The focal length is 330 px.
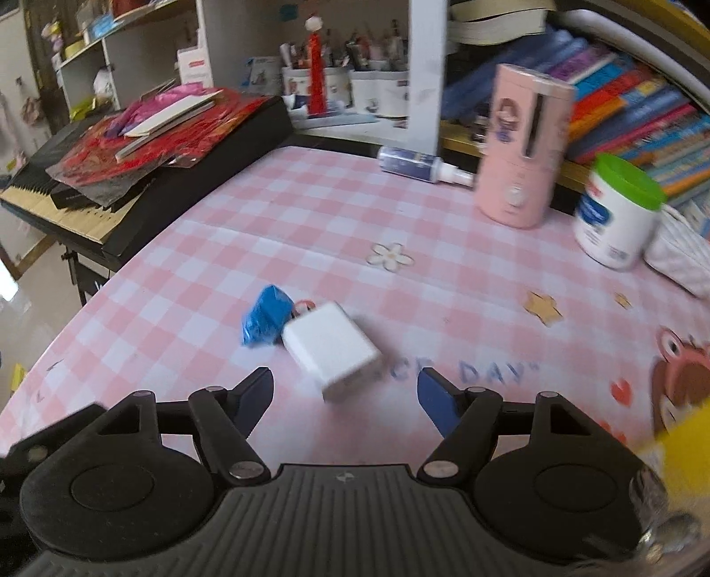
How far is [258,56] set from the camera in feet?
1.880

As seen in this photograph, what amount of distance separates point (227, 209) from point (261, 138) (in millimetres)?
159

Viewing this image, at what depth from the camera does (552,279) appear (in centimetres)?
27.0

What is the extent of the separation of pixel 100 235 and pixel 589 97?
66.3 cm

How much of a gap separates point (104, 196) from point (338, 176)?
0.967 feet

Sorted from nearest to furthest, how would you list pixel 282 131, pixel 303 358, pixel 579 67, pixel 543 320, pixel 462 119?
1. pixel 303 358
2. pixel 543 320
3. pixel 579 67
4. pixel 462 119
5. pixel 282 131

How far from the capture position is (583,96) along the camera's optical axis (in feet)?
0.975

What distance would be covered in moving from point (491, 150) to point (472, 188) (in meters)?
0.083

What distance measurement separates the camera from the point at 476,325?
0.787ft

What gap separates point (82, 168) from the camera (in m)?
0.378

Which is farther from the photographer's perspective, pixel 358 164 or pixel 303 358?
pixel 358 164

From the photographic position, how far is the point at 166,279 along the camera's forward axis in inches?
11.21

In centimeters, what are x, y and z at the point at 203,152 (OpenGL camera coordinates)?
(-17.1, 17.6, -36.0)

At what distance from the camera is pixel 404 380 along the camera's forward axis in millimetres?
213

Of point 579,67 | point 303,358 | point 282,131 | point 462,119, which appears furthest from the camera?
point 282,131

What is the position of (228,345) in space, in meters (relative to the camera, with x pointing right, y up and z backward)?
(-0.084, -0.038, -0.234)

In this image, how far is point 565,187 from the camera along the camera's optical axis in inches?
13.69

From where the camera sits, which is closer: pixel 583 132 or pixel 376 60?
pixel 583 132

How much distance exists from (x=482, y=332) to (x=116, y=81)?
1021 millimetres

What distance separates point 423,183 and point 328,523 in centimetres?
39.6

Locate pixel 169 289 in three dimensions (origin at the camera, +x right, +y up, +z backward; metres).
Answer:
(-0.158, 0.005, -0.277)

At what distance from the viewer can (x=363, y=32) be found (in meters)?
0.522

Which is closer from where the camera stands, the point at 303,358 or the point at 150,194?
the point at 303,358
